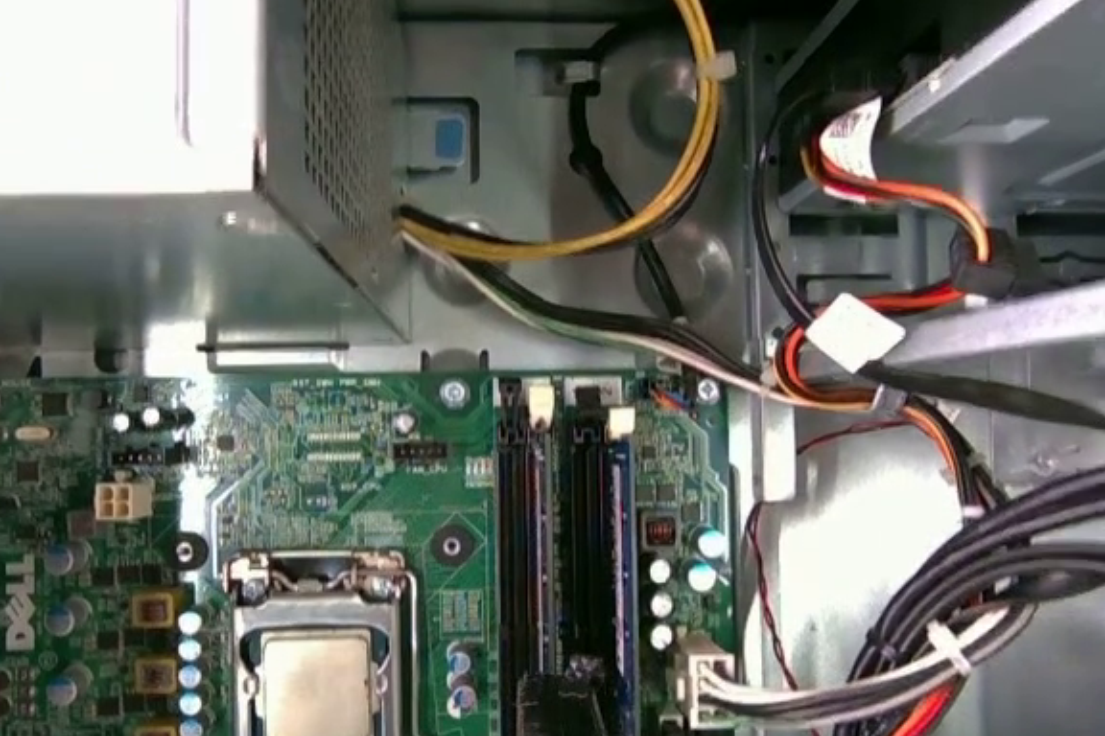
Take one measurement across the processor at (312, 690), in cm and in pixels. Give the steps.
Real size ≈ 3.1 cm
Edges: (258, 690), (371, 690)
Apparent size = 371 − 258 = 113 px
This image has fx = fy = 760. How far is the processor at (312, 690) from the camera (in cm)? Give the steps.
Distance = focal length × real size ÷ apparent size = 760 × 3.1 ÷ 113 = 20.8 cm
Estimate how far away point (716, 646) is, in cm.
20.1
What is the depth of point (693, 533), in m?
0.21
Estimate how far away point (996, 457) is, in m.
0.18
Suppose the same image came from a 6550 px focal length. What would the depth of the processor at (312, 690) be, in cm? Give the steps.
Distance = focal length × real size ÷ apparent size = 6550 × 3.1 ÷ 113 = 179.7 cm
